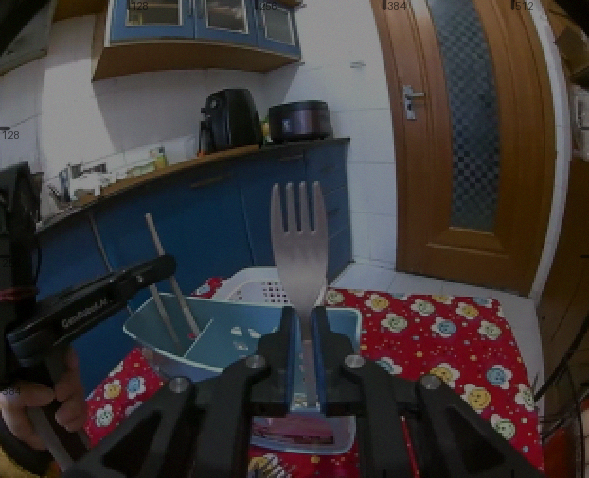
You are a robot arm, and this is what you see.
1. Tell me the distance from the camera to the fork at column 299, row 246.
The image puts the fork at column 299, row 246 at a depth of 11.7 centimeters.
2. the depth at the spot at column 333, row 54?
The distance from the camera to the spot at column 333, row 54 is 112.0 centimeters.
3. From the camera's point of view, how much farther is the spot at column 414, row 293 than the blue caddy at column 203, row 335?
Measured from the camera, the spot at column 414, row 293 sits behind the blue caddy at column 203, row 335 by 102.6 centimeters.
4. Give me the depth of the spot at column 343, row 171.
Along the camera's viewing axis, the spot at column 343, row 171 is 136.7 centimeters out.
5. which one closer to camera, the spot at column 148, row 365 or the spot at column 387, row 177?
In the depth comparison of the spot at column 148, row 365 and the spot at column 387, row 177, the closer one is the spot at column 148, row 365.
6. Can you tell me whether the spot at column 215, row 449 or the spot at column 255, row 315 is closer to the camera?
In the comparison between the spot at column 215, row 449 and the spot at column 255, row 315, the closer to the camera is the spot at column 215, row 449.
